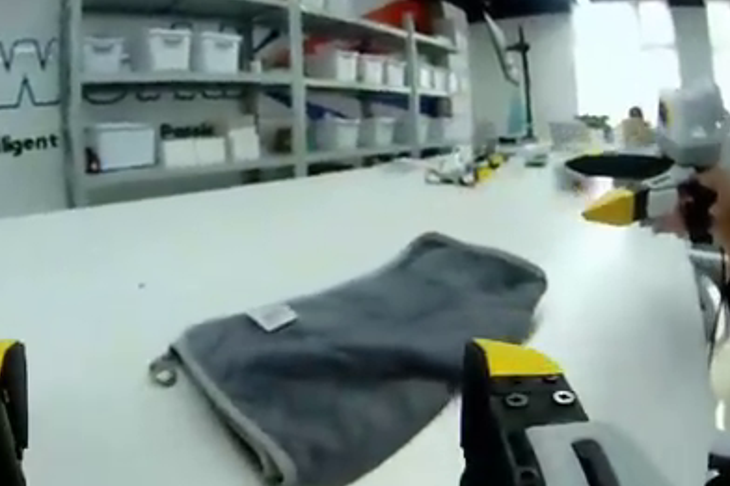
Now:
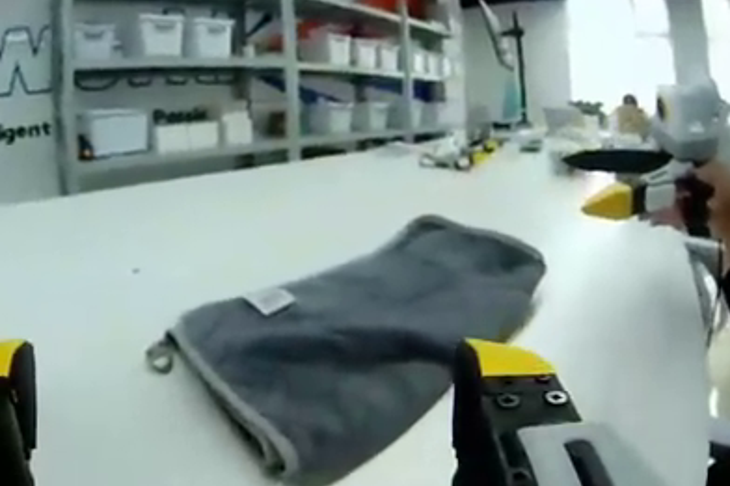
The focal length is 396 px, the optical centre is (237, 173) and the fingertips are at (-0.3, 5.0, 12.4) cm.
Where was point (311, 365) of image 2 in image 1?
[314, 383]
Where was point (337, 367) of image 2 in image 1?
[340, 385]
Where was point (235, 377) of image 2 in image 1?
[237, 392]
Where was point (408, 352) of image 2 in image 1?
[410, 370]
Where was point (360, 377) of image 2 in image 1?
[362, 394]
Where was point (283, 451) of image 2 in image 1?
[282, 465]
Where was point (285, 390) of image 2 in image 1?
[286, 406]
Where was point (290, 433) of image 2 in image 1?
[289, 448]
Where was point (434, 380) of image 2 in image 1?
[433, 398]
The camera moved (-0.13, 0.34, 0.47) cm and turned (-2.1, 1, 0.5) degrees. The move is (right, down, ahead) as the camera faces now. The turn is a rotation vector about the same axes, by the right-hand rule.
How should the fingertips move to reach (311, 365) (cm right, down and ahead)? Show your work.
In image 1: (314, 383)
Lens distortion: too large to triangulate
Depth by eye ≈ 22.4 cm
Right of the camera ≈ 4.7 cm
Down from the camera ≈ 12.0 cm
Offset = (right, down, depth) - fingertips = (4.7, 12.0, 22.4) - (-0.3, 5.0, 12.4) = (5.0, 7.0, 10.0) cm
Would closing now pinch that exact spot? no
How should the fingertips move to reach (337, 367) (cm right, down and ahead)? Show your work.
In image 1: (340, 385)
Lens distortion: too large to triangulate
Depth by eye ≈ 22.0 cm
Right of the camera ≈ 6.3 cm
Down from the camera ≈ 12.1 cm
Offset = (right, down, depth) - fingertips = (6.3, 12.1, 22.0) - (-0.3, 5.0, 12.4) = (6.6, 7.1, 9.6) cm
Would closing now pinch that exact spot? no
